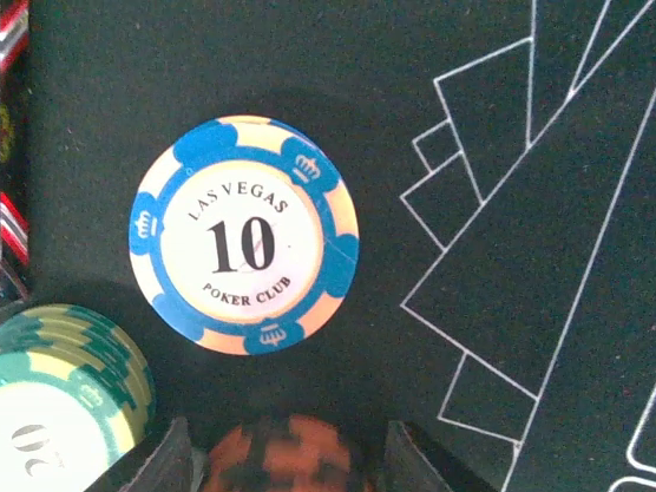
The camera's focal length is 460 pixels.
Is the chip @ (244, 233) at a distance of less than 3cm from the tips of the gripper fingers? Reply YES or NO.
NO
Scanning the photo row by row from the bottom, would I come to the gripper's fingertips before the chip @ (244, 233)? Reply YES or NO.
YES
